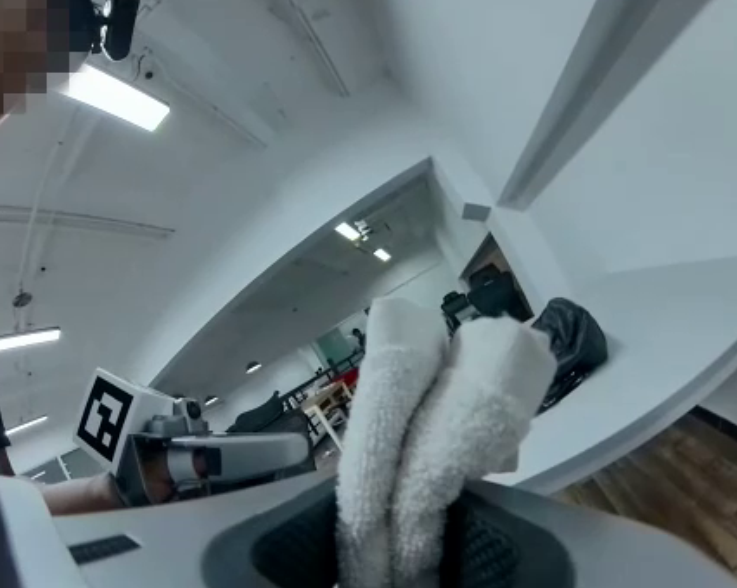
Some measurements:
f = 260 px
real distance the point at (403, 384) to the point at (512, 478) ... 39.7 centimeters
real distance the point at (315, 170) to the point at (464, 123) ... 136.9 centimeters
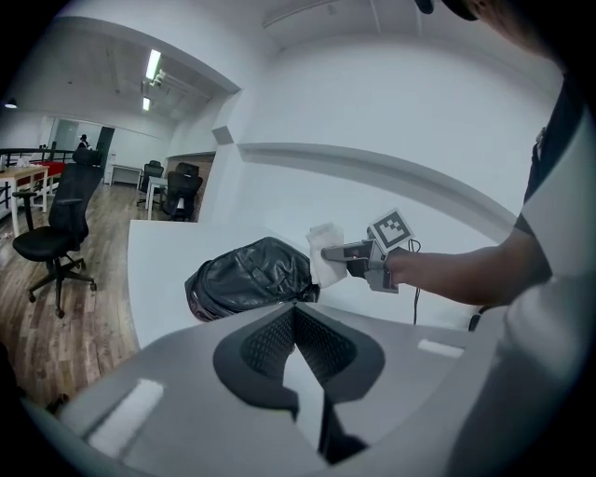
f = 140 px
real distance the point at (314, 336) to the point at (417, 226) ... 96.8 centimeters
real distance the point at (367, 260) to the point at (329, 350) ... 23.6 centimeters
